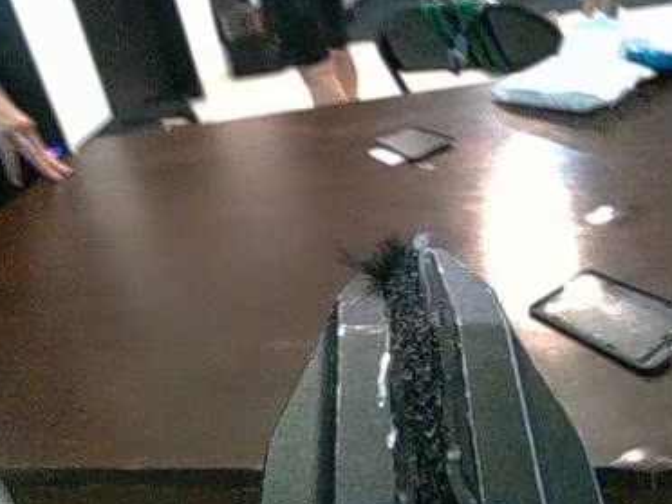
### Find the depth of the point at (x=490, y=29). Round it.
~45 inches

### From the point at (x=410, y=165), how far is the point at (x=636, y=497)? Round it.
~17 inches

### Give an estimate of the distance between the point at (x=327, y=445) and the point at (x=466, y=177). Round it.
~24 inches

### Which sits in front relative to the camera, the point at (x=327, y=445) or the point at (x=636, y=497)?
the point at (x=327, y=445)

